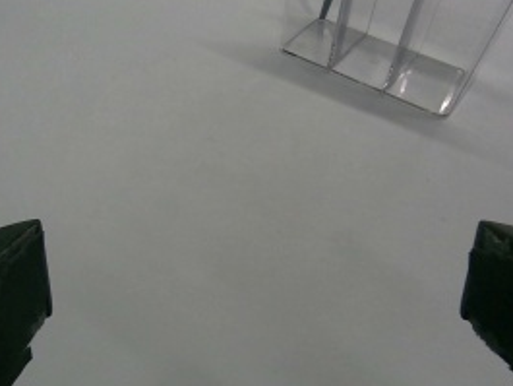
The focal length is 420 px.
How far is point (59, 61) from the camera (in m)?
0.317
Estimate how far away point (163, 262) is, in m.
0.213
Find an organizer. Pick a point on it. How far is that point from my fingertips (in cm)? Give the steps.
Where the fingertips would meet: at (247, 239), depth ≈ 11.2 cm
Organizer: at (401, 35), depth ≈ 24.8 cm
Forward = object depth − fingertip depth = 24.8 − 11.2 = 13.6 cm
Right of the fingertips ≈ 10.2 cm
Down from the fingertips ≈ -11.2 cm
Straight-line distance = √(forward² + right² + down²) = √(13.6² + 10.2² + (-11.2)²) = 20.4 cm
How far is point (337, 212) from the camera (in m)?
0.228
